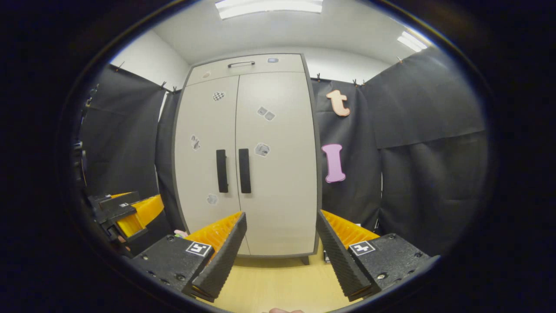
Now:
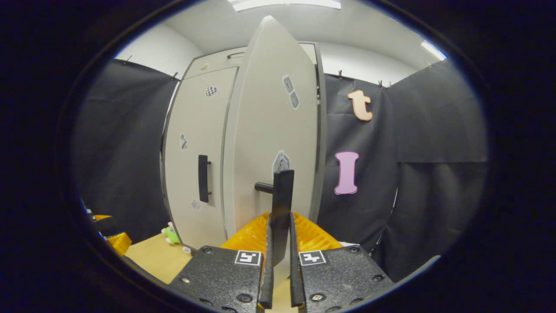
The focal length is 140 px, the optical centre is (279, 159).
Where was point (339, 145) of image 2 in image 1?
[324, 139]
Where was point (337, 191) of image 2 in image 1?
[328, 180]
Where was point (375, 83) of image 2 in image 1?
[350, 82]
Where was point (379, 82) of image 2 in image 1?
[354, 81]
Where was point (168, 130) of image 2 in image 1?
[176, 134]
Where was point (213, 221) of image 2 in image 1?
[231, 212]
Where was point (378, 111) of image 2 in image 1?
[355, 107]
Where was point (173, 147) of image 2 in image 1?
[184, 148]
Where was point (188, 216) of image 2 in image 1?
[203, 212]
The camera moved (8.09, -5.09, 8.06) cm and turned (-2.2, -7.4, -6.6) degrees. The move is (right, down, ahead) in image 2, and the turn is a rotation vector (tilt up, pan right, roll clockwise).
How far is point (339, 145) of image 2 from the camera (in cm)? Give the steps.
In image 1: (324, 139)
Lens distortion: small
Without the rotation = (324, 139) rotated by (2.2, 7.4, 6.6) degrees = (348, 139)
Shift in x = 348 - 339 = 9 px, too small to triangulate
Depth ≈ 82.8 cm
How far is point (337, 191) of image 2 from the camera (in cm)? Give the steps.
In image 1: (328, 180)
Lens distortion: too large to triangulate
Depth ≈ 81.3 cm
